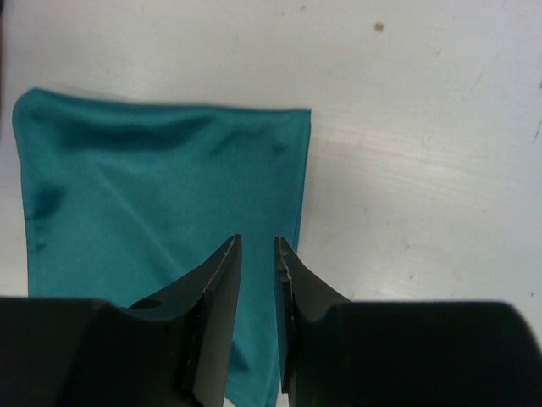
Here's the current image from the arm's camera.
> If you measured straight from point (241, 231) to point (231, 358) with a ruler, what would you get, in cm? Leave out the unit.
11
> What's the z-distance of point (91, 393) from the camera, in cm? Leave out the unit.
4
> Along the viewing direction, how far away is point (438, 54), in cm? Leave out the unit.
22
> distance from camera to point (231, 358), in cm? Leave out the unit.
28
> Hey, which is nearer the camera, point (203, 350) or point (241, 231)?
point (203, 350)
